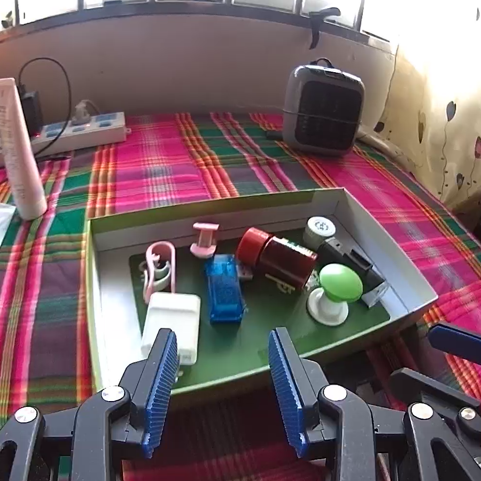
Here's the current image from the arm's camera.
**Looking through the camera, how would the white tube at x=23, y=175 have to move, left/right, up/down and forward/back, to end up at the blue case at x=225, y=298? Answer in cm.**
18.7 centimetres right / 10.4 centimetres down / 3.1 centimetres back

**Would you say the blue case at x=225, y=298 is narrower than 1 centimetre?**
no

